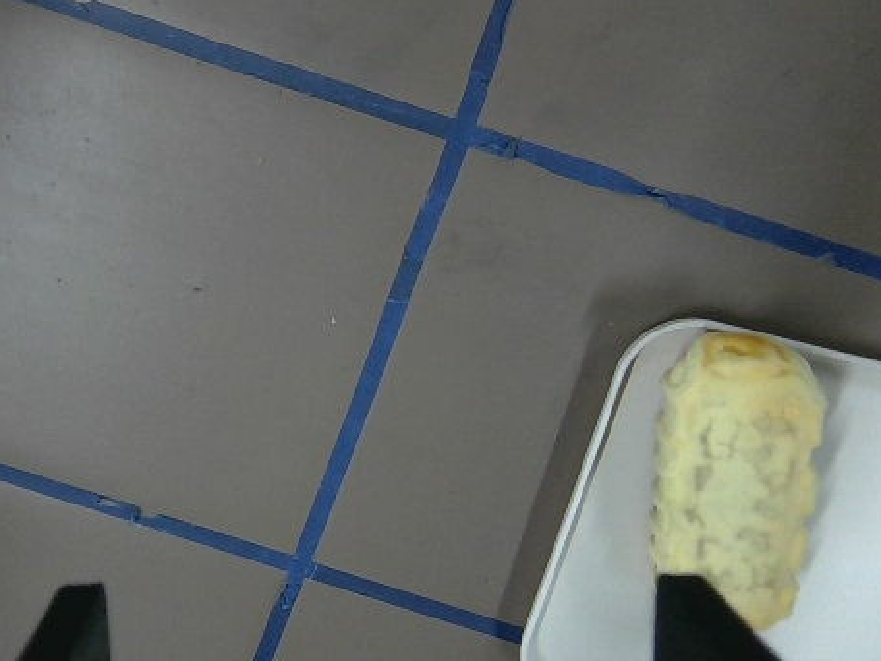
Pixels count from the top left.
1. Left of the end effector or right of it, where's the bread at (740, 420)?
right
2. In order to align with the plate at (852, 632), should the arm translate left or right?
right
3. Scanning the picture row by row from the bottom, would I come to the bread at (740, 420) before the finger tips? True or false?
false
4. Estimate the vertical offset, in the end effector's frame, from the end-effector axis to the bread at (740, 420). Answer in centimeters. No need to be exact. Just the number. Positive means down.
3
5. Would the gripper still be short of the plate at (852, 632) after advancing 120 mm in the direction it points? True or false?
true
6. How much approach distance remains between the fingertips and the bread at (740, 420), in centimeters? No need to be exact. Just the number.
22
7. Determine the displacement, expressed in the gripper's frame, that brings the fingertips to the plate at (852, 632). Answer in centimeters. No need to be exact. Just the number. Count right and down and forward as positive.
[27, 16, 28]
